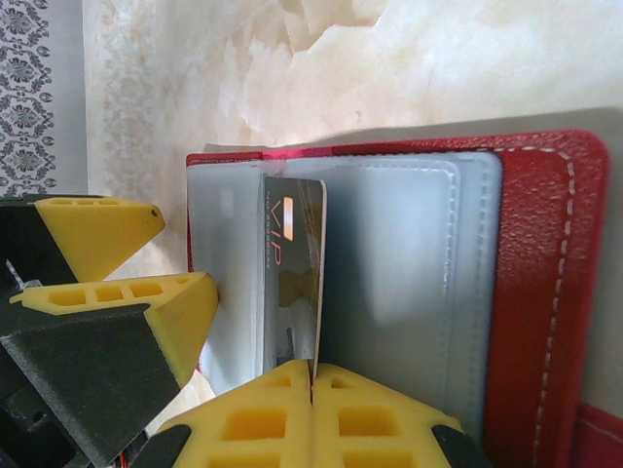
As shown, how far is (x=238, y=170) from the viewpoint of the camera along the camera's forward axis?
0.13 metres

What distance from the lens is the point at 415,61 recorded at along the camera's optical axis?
8.2 centimetres

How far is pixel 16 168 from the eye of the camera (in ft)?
1.73

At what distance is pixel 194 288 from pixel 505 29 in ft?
0.39

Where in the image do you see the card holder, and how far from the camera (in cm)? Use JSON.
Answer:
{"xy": [545, 292], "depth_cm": 6.0}

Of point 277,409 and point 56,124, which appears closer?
point 277,409

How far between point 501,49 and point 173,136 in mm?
187

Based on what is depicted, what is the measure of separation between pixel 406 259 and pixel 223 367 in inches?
4.25

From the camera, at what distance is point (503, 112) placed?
67 mm

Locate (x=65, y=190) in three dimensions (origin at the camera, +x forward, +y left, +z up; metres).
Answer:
(0.564, 0.366, 0.071)

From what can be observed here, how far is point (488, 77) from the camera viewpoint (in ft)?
0.23

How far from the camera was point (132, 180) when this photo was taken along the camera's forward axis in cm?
30.2

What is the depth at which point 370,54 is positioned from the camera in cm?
9.2

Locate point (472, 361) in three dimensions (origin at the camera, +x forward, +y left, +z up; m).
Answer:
(0.070, -0.029, -0.022)

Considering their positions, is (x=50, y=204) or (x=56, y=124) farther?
(x=56, y=124)

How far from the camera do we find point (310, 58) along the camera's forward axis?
0.11 meters
